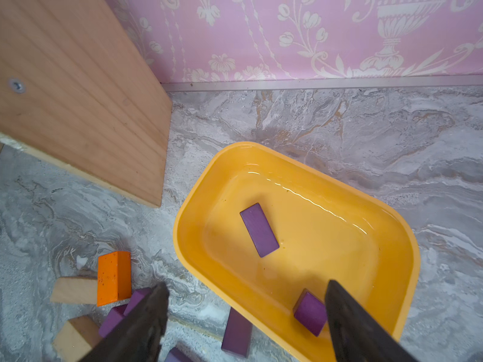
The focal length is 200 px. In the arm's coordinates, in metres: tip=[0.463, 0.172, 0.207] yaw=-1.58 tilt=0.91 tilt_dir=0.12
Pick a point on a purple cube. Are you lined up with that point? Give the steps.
Purple cube: at (310, 314)
Going straight down, the gripper lands at: (266, 284)
Gap right in the picture ≈ 0.048 m
Gap up in the picture ≈ -0.027 m
Picture right, in the arm's axes = (cos(yaw), sin(yaw)) = (cos(-1.58), sin(-1.58)) = (-0.009, -1.000)
Picture up, in the arm's axes = (-sin(yaw), cos(yaw)) = (1.000, -0.009)
Move = gap right × picture right + gap up × picture up = 0.048 × (-0.009, -1.000) + (-0.027) × (1.000, -0.009) = (-0.027, -0.048) m
Target = tip + move = (0.463, 0.172) + (-0.027, -0.048) = (0.436, 0.124) m
Distance to move = √((-0.027)² + (-0.048)²) = 0.055 m
Lined up (within 0.02 m)? 0.055 ≥ 0.02, so no
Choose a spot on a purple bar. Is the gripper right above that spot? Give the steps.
Purple bar: at (256, 223)
Going straight down, the gripper lands at: (266, 284)
Gap right in the picture ≈ -0.010 m
Gap up in the picture ≈ 0.069 m
Picture right, in the arm's axes = (cos(yaw), sin(yaw)) = (cos(-1.58), sin(-1.58)) = (-0.009, -1.000)
Picture up, in the arm's axes = (-sin(yaw), cos(yaw)) = (1.000, -0.009)
Move = gap right × picture right + gap up × picture up = -0.010 × (-0.009, -1.000) + 0.069 × (1.000, -0.009) = (0.069, 0.009) m
Target = tip + move = (0.463, 0.172) + (0.069, 0.009) = (0.532, 0.181) m
Distance to move = √(0.069² + 0.009²) = 0.070 m
Lined up (within 0.02 m)? 0.070 ≥ 0.02, so no
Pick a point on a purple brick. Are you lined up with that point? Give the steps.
Purple brick: at (119, 309)
Going straight down, the gripper lands at: (266, 284)
Gap right in the picture ≈ -0.188 m
Gap up in the picture ≈ -0.031 m
Picture right, in the arm's axes = (cos(yaw), sin(yaw)) = (cos(-1.58), sin(-1.58)) = (-0.009, -1.000)
Picture up, in the arm's axes = (-sin(yaw), cos(yaw)) = (1.000, -0.009)
Move = gap right × picture right + gap up × picture up = -0.188 × (-0.009, -1.000) + (-0.031) × (1.000, -0.009) = (-0.029, 0.188) m
Target = tip + move = (0.463, 0.172) + (-0.029, 0.188) = (0.434, 0.360) m
Distance to move = √((-0.029)² + 0.188²) = 0.190 m
Lined up (within 0.02 m)? 0.190 ≥ 0.02, so no
